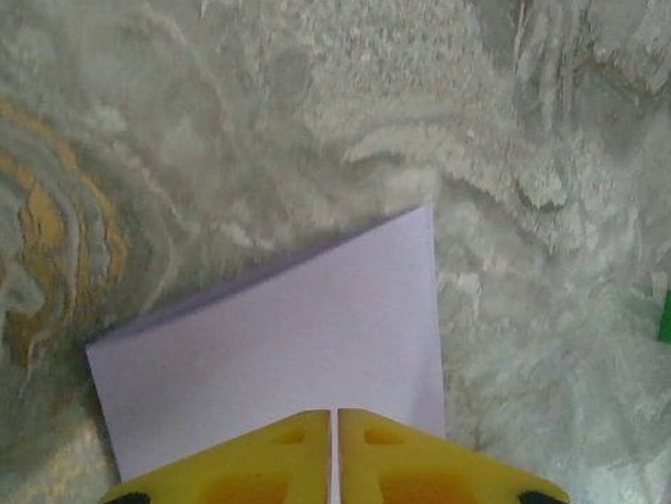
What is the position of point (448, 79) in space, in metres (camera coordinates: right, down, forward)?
(0.031, -0.048, 0.151)

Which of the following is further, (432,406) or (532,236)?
(532,236)

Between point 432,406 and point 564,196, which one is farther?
point 564,196

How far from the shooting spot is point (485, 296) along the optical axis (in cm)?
18.3

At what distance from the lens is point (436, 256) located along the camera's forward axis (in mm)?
161

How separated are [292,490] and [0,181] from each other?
6.2 centimetres

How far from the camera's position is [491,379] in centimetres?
19.5

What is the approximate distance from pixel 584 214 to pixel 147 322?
0.19 meters

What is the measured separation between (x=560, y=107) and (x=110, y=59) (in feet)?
0.54

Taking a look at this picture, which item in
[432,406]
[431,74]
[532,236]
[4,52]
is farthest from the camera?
[532,236]

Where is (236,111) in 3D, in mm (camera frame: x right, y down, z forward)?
(-20, -28, 107)

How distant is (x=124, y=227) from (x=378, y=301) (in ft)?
0.24

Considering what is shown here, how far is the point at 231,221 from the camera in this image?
11.0 centimetres

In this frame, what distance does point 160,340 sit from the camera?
10.4 centimetres

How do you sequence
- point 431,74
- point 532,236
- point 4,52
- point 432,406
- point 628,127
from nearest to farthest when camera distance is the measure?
point 4,52 → point 431,74 → point 432,406 → point 532,236 → point 628,127

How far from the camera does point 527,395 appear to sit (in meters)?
0.22

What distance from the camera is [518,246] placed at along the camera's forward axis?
0.19 m

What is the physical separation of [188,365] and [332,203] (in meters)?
0.05

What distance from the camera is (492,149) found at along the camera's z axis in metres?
0.17

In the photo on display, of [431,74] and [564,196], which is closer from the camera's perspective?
[431,74]

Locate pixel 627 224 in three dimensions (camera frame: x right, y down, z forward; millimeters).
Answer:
(140, -13, 262)

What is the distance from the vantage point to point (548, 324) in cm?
21.9

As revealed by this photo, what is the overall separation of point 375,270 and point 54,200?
3.17 inches
